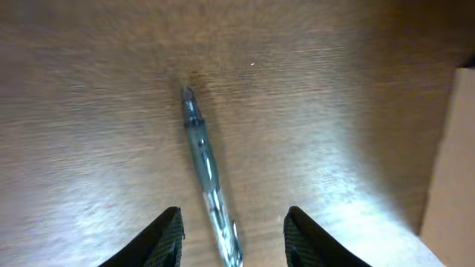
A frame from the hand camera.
The alignment correction needed for the pen at (202, 160) in the end effector's frame is 0.7 inches left and 0.1 inches up.
